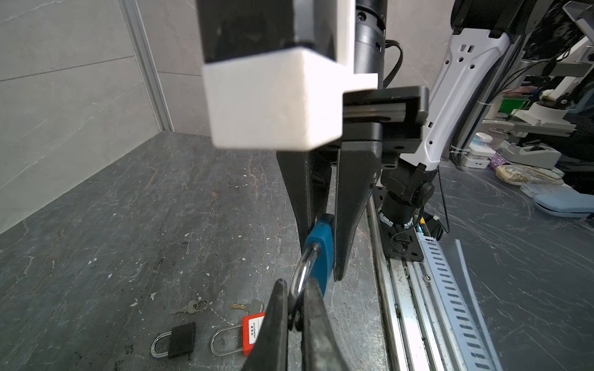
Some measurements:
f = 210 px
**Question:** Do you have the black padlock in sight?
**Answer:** yes

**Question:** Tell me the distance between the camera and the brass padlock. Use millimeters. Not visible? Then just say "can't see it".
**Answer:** can't see it

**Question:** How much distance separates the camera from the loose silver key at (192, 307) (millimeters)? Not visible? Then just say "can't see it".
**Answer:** roughly 313 mm

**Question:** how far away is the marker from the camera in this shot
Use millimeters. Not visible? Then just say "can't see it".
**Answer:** can't see it

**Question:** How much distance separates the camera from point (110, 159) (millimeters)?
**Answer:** roughly 610 mm

